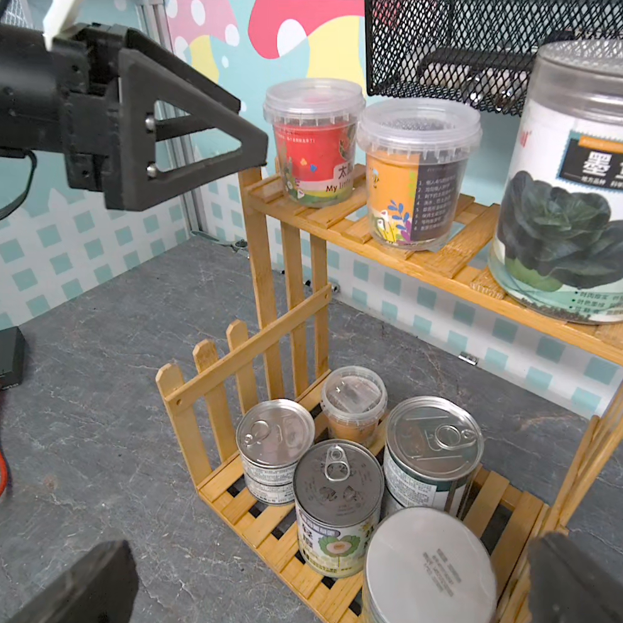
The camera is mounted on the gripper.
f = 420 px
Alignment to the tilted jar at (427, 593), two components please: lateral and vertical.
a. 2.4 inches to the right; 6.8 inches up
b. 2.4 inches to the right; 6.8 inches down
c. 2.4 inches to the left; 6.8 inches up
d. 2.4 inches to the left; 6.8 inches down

b.

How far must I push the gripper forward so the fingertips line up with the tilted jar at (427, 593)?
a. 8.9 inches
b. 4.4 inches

b.

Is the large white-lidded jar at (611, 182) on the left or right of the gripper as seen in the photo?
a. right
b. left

a.

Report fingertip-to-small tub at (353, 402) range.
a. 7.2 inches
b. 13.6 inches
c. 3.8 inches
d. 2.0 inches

b.

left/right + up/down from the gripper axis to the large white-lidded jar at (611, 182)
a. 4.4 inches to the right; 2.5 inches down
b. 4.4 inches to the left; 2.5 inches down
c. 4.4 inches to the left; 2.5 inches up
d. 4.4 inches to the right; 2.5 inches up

d.

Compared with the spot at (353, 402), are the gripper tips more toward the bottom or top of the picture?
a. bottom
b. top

a.

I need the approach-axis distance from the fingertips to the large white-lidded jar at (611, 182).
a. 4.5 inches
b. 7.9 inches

a.

